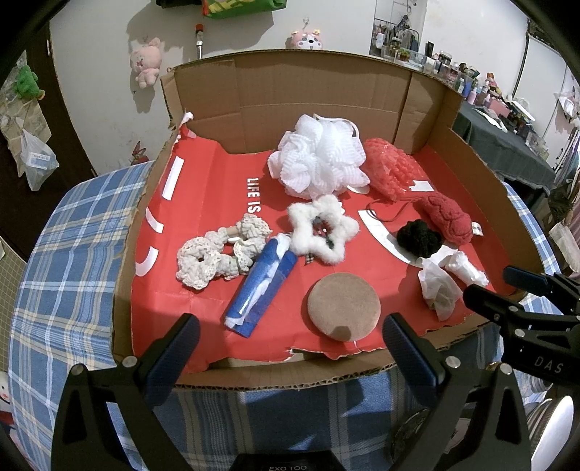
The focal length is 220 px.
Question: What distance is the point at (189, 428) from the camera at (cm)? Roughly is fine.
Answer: 11 cm

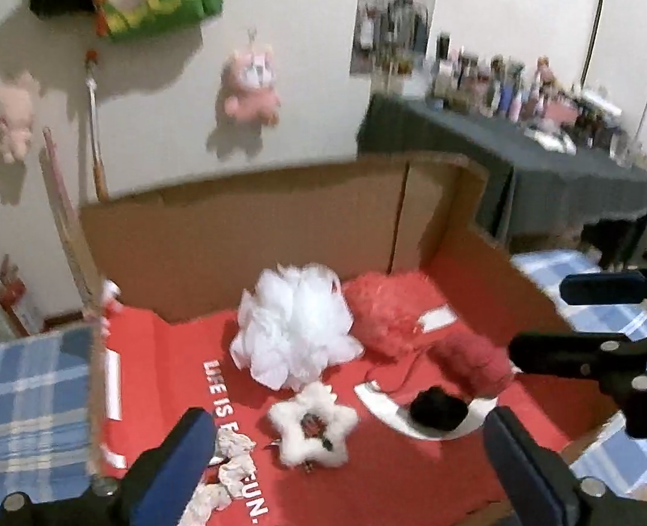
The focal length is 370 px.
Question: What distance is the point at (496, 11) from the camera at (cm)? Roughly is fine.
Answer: 111 cm

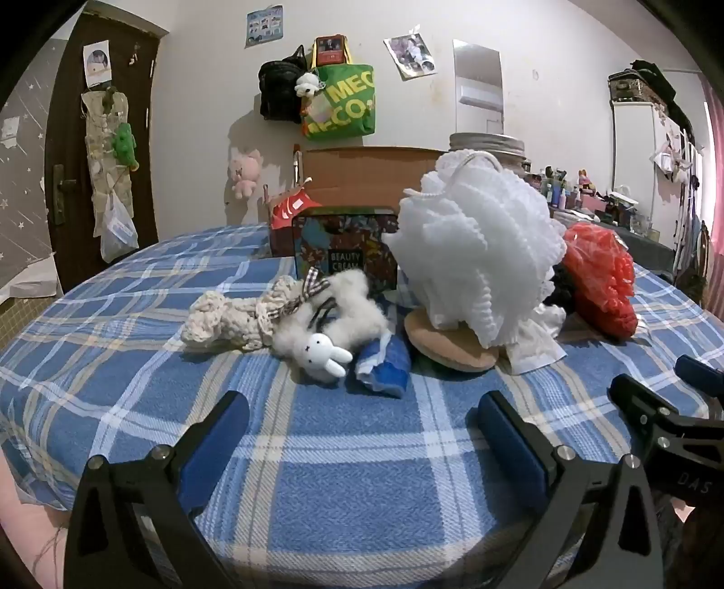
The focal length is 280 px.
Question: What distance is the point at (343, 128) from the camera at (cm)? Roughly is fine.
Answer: 101 cm

